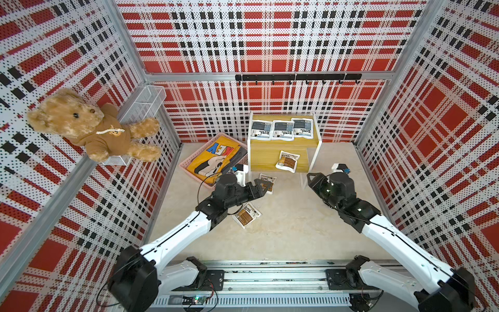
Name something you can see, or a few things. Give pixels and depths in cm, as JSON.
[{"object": "white wire basket", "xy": [147, 101], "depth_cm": 90.0}, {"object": "brown teddy bear", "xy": [66, 112], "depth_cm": 49.1}]
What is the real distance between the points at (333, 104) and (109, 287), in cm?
116.1
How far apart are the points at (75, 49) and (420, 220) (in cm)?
140.0
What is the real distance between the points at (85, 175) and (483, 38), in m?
1.27
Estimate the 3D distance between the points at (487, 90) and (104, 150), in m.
1.13
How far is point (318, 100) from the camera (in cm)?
105.8
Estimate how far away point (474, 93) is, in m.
0.60
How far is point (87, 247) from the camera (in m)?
0.62
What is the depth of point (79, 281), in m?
0.59
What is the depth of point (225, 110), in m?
1.11
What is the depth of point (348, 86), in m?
0.98
